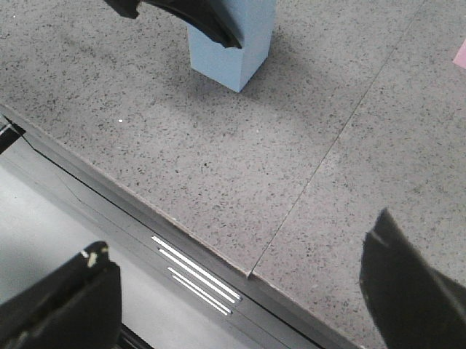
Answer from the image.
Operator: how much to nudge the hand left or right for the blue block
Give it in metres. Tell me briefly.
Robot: It's 0.011 m right.
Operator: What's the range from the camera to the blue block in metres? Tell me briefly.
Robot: Roughly 0.282 m from the viewpoint.
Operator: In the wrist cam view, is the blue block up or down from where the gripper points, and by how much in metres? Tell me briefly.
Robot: I'd say 0.080 m up.
